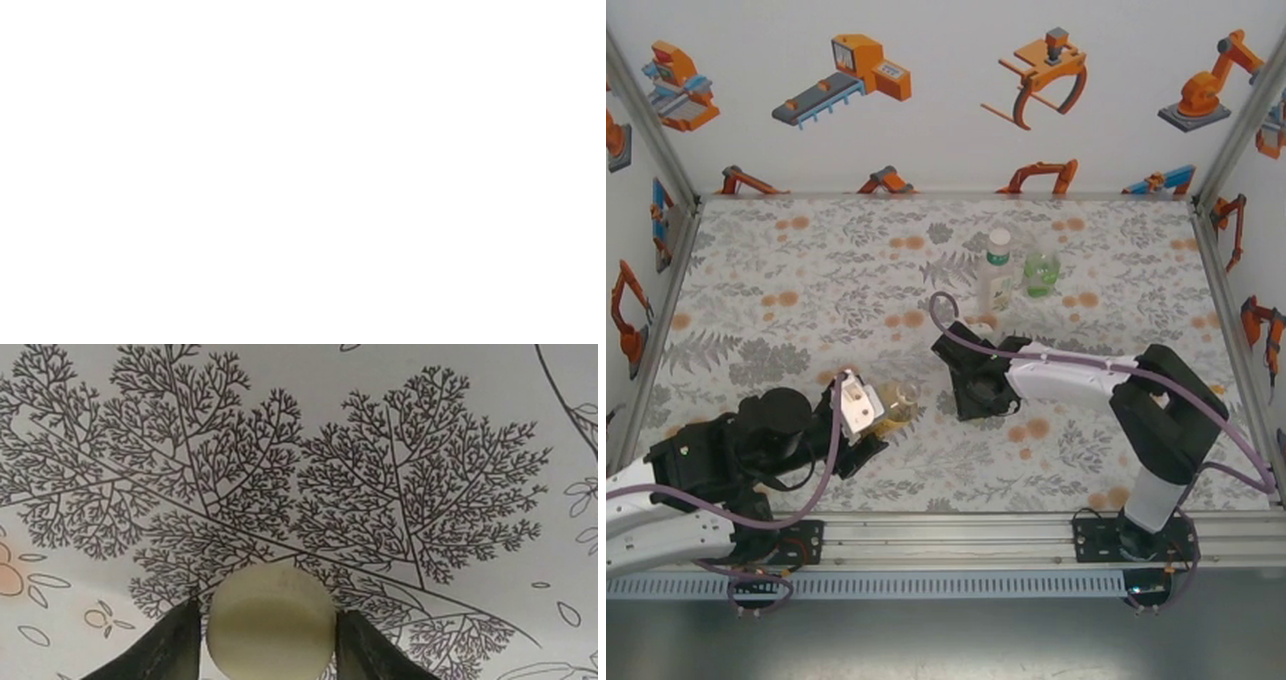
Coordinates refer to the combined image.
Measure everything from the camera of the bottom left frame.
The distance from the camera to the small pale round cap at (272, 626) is 13.7 cm.
